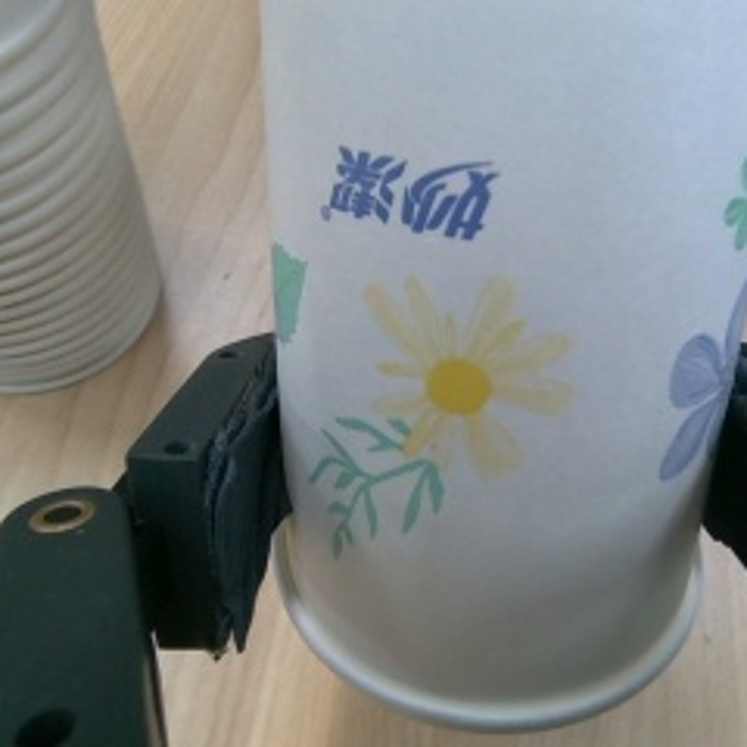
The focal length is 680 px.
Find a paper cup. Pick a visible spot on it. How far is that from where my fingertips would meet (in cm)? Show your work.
Where the fingertips would meet: at (479, 386), depth ≈ 11.2 cm
Paper cup: at (527, 144), depth ≈ 5.6 cm
Forward = object depth - fingertip depth = 5.6 - 11.2 = -5.6 cm
Right of the fingertips ≈ -0.1 cm
Down from the fingertips ≈ -2.1 cm
Distance = √(forward² + right² + down²) = √((-5.6)² + (-0.1)² + (-2.1)²) = 6.0 cm
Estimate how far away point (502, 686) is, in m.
0.084
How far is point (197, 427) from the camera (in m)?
0.076
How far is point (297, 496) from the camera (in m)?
0.087
